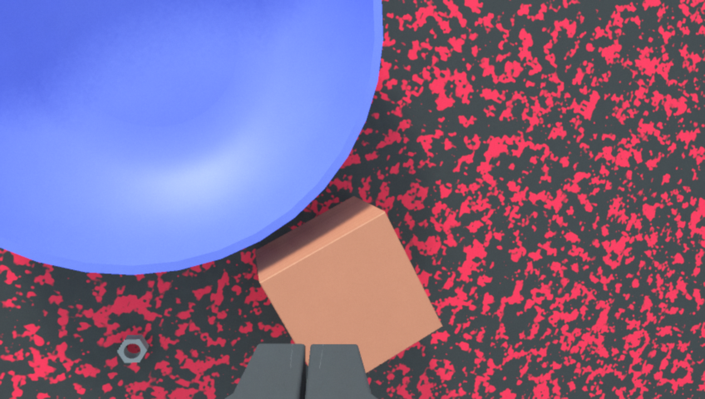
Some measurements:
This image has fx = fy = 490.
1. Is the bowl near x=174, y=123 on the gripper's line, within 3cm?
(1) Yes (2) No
(2)
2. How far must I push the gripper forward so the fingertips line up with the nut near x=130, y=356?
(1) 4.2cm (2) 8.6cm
(2)
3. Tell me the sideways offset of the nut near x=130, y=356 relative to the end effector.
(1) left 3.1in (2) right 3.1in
(1)
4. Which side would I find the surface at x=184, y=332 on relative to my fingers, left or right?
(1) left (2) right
(1)
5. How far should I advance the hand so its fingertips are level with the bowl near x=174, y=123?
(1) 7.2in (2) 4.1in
(2)
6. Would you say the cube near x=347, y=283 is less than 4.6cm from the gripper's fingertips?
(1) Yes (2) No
(2)
